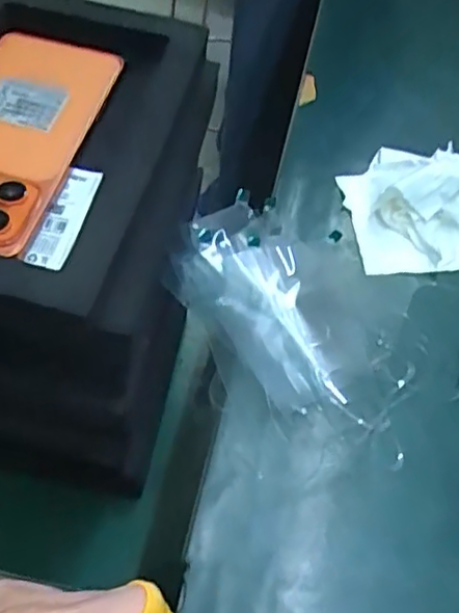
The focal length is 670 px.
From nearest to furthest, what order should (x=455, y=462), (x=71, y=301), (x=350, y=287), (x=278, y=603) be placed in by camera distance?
1. (x=71, y=301)
2. (x=278, y=603)
3. (x=455, y=462)
4. (x=350, y=287)

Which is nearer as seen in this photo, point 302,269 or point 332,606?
point 332,606

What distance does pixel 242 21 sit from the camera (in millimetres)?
1157

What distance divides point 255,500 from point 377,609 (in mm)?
80

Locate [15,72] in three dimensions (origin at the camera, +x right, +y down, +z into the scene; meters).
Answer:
(-0.120, -0.131, 0.379)

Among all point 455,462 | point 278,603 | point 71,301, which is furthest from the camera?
point 455,462

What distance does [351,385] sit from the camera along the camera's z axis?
398mm

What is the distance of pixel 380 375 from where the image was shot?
1.306ft

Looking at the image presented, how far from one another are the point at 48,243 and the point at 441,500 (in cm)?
25.0

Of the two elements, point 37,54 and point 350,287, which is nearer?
point 37,54

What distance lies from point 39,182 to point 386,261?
236 mm

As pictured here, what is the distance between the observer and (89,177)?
35.6 centimetres

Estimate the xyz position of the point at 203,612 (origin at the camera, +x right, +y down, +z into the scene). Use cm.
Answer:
(-1.3, 14.7, 31.6)

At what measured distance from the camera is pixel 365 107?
529mm

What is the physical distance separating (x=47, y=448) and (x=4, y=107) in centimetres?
24.0

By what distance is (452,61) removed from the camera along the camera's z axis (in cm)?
56.8

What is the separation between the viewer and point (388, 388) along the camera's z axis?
0.393 m

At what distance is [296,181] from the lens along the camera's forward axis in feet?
1.574

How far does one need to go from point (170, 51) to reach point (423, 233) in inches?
8.16

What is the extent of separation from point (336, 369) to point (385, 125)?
21.2 centimetres

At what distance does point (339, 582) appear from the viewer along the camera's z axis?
0.332 meters

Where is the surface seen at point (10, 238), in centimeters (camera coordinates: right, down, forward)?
(-10.3, -3.2, 31.5)

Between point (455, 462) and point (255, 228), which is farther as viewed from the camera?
point (255, 228)
